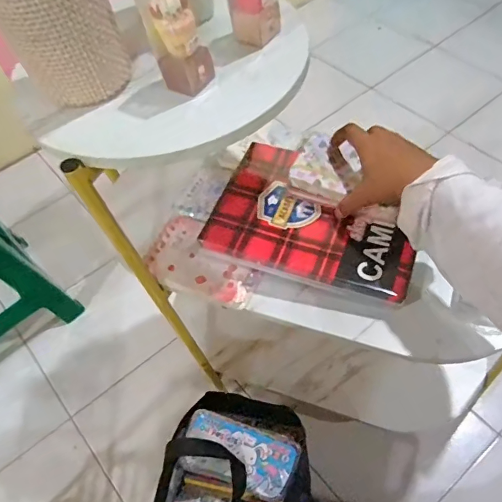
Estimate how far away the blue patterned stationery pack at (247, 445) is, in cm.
59.7
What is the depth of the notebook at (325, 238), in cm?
52.2
